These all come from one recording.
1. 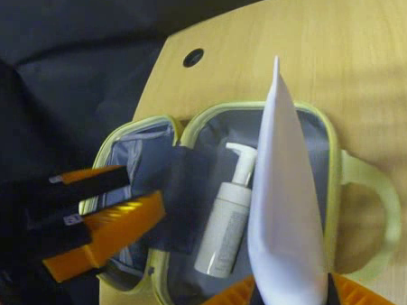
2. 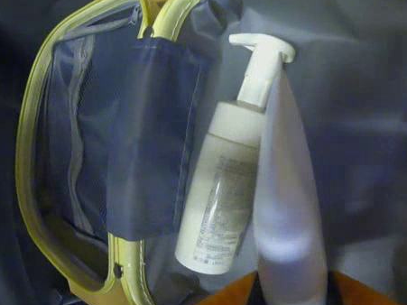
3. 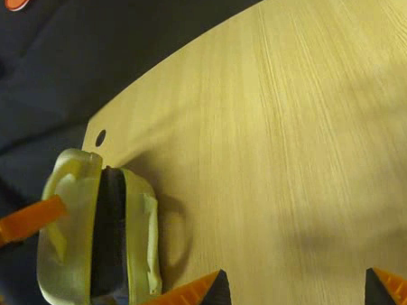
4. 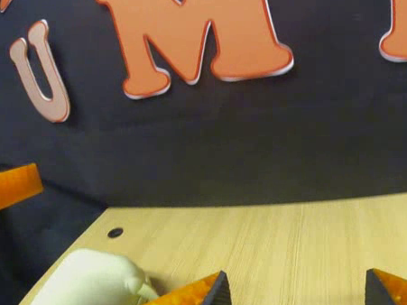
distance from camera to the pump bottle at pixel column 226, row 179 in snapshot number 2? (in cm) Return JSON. {"value_cm": 17.1}
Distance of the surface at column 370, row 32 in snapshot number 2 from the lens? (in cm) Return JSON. {"value_cm": 15.0}
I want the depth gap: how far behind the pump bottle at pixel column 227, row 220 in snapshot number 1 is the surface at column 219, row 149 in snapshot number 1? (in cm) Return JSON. {"value_cm": 5.7}
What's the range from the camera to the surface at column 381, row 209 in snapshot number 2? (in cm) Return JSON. {"value_cm": 15.0}
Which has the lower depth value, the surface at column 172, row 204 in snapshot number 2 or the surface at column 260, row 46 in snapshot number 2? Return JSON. {"value": "surface at column 260, row 46 in snapshot number 2"}
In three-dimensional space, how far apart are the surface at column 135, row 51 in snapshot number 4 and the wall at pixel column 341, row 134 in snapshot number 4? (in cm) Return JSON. {"value_cm": 47.1}
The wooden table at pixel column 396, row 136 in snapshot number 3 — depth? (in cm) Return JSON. {"value_cm": 28.0}
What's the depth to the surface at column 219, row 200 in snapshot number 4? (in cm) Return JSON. {"value_cm": 74.5}
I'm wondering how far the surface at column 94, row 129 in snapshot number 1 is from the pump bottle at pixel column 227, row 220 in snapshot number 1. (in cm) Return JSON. {"value_cm": 69.9}
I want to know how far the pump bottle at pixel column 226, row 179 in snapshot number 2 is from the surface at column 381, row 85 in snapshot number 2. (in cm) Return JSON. {"value_cm": 12.0}
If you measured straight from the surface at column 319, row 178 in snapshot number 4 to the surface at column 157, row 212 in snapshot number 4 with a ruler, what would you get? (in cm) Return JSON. {"value_cm": 50.8}
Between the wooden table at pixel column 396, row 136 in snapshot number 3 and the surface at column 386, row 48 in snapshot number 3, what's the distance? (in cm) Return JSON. {"value_cm": 15.9}
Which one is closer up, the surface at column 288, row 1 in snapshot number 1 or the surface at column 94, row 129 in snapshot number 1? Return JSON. {"value": "surface at column 288, row 1 in snapshot number 1"}
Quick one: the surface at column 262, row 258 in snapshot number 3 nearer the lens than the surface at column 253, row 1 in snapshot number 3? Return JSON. {"value": true}
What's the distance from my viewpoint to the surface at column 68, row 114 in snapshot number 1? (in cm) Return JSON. {"value_cm": 80.3}
